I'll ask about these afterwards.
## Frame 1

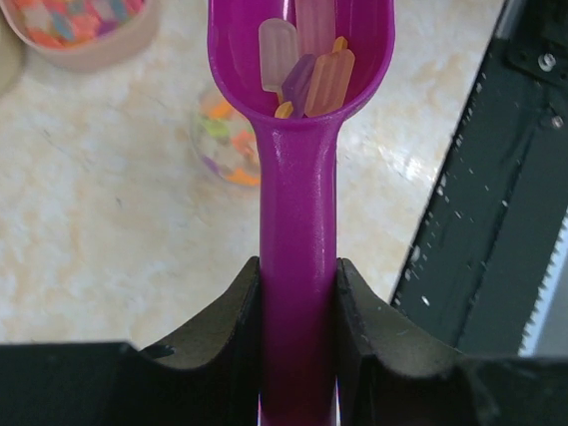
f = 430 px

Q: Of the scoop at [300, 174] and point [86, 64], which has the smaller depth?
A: The scoop at [300, 174]
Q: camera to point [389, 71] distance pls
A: 37 centimeters
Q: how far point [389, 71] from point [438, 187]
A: 11 centimeters
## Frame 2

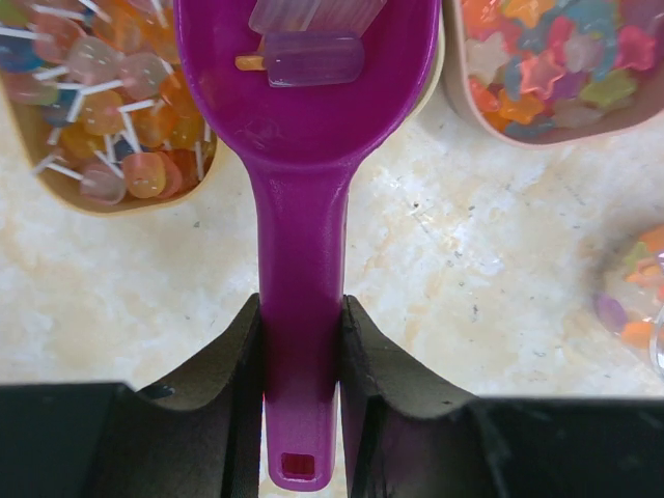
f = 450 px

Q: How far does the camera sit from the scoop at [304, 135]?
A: 10 centimeters
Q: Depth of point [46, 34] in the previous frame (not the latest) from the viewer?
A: 32 centimeters
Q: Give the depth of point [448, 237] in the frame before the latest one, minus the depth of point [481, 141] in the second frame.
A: 11 centimeters
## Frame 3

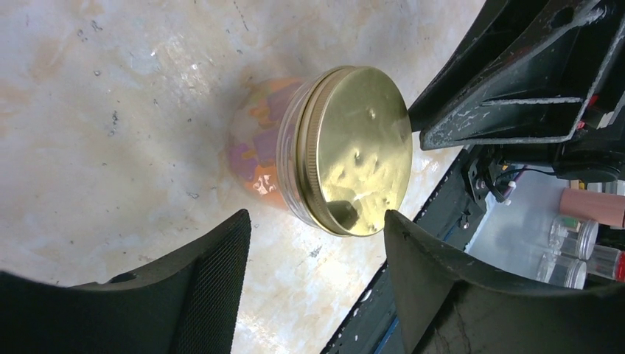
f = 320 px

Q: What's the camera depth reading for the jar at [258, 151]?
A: 16 centimeters
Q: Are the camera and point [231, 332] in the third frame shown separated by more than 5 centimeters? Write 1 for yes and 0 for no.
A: 1
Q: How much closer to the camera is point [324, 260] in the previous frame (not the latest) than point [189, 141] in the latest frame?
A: 5 centimeters
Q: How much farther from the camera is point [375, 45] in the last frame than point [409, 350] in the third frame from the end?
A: 17 centimeters
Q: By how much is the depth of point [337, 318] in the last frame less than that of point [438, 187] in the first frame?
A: 9 centimeters
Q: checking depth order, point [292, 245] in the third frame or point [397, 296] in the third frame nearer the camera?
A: Point [397, 296] in the third frame
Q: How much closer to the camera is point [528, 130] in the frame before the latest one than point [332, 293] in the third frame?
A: 4 centimeters
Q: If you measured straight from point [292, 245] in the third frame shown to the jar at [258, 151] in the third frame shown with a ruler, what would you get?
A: 9 centimeters
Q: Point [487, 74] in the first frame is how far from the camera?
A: 37 centimeters
